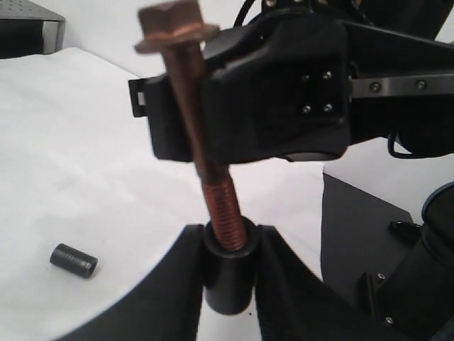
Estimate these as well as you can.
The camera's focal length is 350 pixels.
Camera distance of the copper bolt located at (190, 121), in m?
Approximately 0.089 meters

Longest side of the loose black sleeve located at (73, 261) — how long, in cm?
Approximately 3.6 centimeters

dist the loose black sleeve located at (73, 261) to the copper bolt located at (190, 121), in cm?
Approximately 24.7 centimeters

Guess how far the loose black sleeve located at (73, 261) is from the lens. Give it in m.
Approximately 0.286 meters

